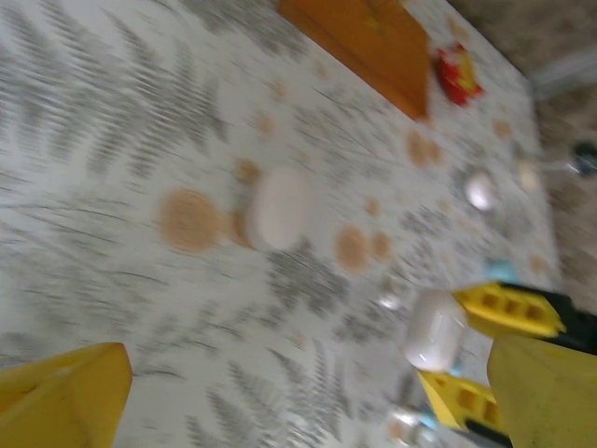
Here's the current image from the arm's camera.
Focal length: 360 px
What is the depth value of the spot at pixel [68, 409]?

0.073 m.

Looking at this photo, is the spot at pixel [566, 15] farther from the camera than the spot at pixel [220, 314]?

Yes.

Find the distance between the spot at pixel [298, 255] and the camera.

0.277 m.

